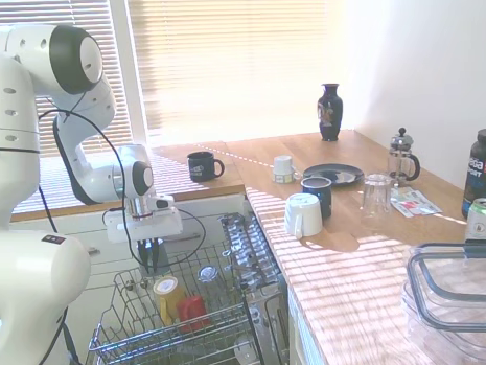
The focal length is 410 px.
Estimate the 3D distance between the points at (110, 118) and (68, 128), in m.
0.09
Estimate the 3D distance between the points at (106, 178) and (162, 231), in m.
0.23
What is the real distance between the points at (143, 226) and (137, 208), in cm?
6.2
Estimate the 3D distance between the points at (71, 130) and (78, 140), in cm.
3.0
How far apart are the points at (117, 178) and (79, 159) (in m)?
0.09
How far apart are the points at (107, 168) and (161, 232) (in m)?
0.24
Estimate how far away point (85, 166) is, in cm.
93.8
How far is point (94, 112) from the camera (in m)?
0.77
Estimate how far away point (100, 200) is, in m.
0.98
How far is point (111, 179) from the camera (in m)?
0.95
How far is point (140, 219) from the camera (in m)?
1.10
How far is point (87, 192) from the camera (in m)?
0.96
